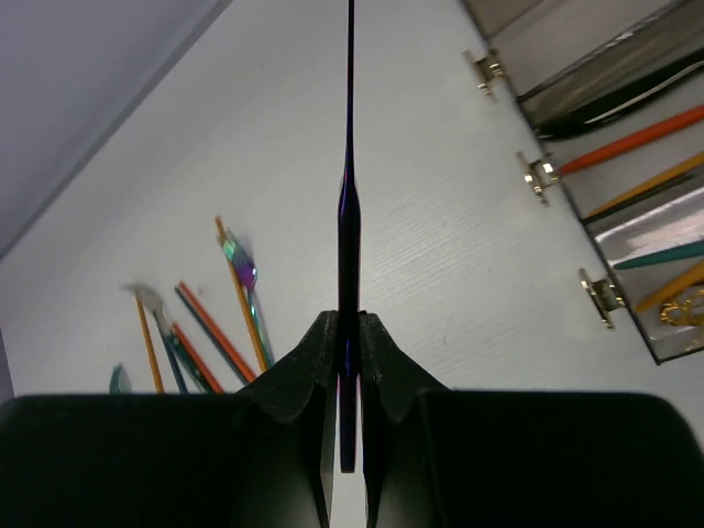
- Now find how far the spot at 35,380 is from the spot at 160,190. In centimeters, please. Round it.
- I'd say 40cm.
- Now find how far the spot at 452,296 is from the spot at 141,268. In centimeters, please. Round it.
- I'd say 39cm.
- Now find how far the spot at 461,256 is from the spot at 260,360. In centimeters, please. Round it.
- I'd say 22cm.
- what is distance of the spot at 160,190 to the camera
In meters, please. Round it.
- Roughly 0.51m from the viewpoint.
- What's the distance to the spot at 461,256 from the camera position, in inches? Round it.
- 13in from the camera.
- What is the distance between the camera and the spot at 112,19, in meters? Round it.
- Maybe 0.47m.
